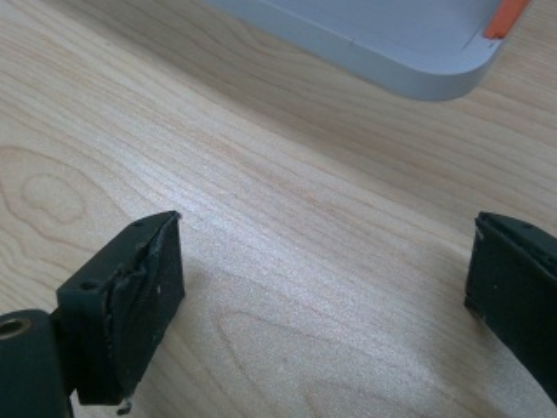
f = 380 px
What is the Euclidean distance between the spot at 413,129 and the box at pixel 436,53? Answer in centimeters.
Roughly 3.0 cm.
How far away from the viewer does the box at pixel 436,53 sit? Answer in centimeters.
Roughly 13.1 cm.
Checking: how far is the spot at 469,119 from my camera right now? Answer in centimeters.
Roughly 12.8 cm.
